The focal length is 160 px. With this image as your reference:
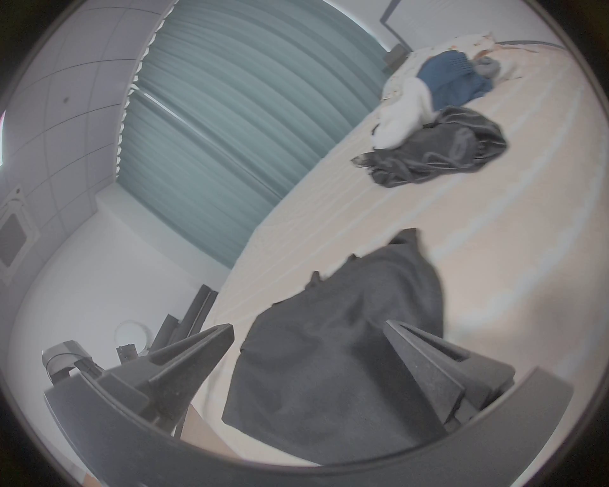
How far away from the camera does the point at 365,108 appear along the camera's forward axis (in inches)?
43.40

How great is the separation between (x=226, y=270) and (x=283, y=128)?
223.5cm

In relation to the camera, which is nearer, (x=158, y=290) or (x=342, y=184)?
(x=342, y=184)

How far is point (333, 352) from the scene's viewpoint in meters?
0.13

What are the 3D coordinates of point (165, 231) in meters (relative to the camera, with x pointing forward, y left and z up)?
(2.093, 2.160, 0.186)

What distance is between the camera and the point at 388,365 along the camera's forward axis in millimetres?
101

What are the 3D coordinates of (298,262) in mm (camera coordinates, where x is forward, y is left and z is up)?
(387, 12, -44)

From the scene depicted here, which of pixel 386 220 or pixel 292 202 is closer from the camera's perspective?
pixel 386 220

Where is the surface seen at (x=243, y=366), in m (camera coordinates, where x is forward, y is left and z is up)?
(0.225, 0.100, -0.205)

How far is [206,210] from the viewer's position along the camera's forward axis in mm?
1931

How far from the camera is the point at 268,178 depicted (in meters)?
1.62

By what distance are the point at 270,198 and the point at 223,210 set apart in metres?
0.66

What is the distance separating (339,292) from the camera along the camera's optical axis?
7.27 inches

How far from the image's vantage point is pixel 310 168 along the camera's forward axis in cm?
151.8

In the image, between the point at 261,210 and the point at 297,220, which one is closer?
the point at 297,220

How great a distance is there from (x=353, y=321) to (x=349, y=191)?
0.34 meters

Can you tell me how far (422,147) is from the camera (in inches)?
7.51

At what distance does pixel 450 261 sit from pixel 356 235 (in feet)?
0.52

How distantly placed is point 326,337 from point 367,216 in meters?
0.21

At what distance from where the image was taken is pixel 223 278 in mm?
2449

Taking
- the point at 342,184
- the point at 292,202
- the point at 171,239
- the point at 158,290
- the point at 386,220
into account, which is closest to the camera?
the point at 386,220

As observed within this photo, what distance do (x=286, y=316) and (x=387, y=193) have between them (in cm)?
26.6

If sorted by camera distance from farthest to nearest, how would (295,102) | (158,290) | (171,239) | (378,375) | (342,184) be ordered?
(171,239), (158,290), (295,102), (342,184), (378,375)
